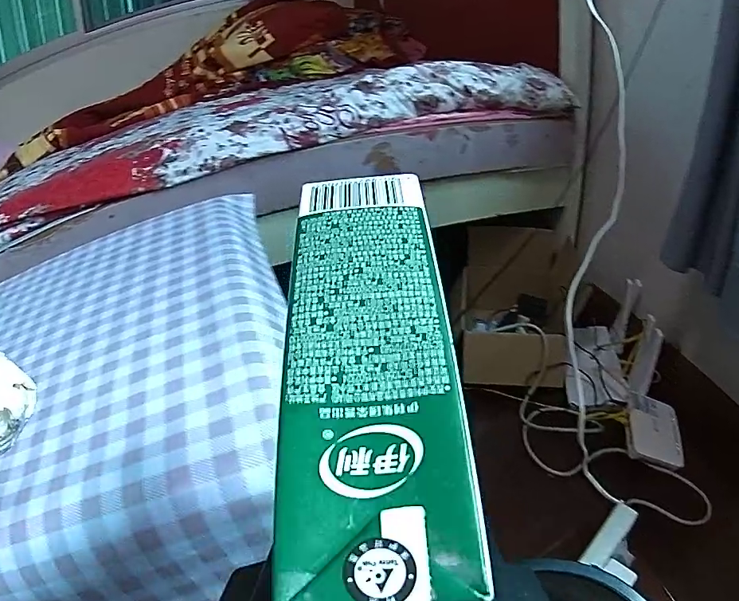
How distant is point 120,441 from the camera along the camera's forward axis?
0.269 meters

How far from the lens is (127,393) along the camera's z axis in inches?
12.23

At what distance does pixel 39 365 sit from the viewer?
0.371m

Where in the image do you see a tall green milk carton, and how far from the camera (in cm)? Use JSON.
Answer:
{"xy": [376, 402], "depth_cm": 9.4}

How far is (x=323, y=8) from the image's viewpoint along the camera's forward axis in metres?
1.397

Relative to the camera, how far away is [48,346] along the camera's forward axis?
39.7cm

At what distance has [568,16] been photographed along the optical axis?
2.685 ft

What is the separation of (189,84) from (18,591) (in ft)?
5.168

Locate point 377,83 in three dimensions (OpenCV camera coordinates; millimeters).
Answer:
(12, -395, 823)

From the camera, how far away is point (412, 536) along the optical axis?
0.075 meters

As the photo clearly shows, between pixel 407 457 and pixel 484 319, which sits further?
pixel 484 319

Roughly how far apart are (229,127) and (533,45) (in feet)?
2.221

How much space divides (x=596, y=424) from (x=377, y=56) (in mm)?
1205

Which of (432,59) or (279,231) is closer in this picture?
(279,231)

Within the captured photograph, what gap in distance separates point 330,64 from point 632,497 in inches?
53.23

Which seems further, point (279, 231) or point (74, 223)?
point (279, 231)

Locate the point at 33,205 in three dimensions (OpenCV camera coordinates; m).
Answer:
(-0.544, -0.186, 0.658)

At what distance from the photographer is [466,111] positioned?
0.853 meters
